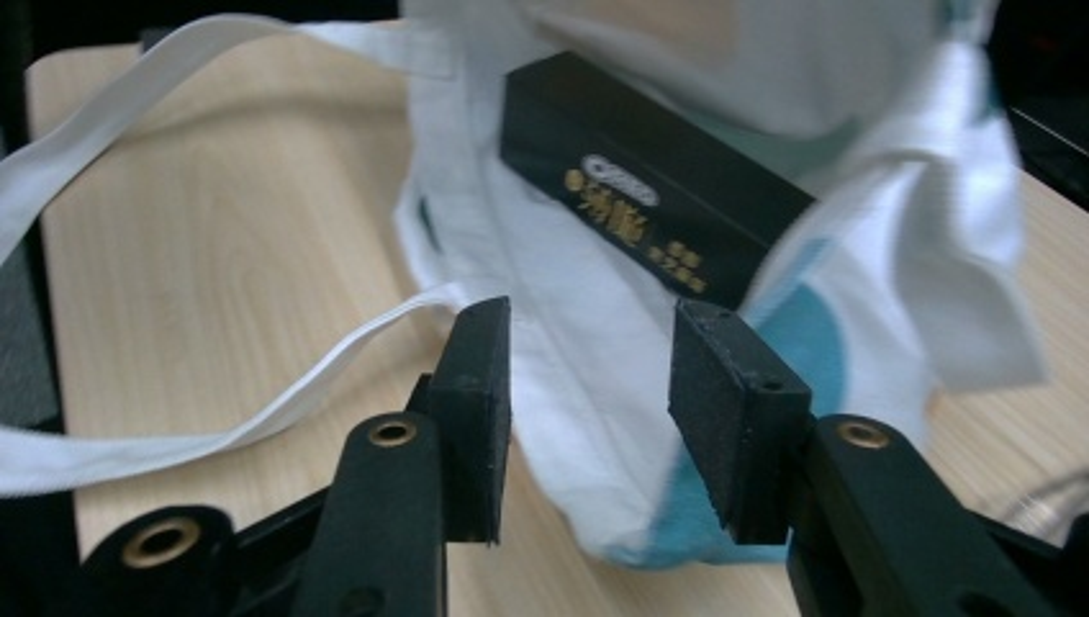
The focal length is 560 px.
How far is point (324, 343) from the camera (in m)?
0.230
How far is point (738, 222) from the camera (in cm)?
22.7
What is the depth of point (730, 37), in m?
0.252
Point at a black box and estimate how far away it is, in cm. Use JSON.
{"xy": [671, 194], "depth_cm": 23.9}
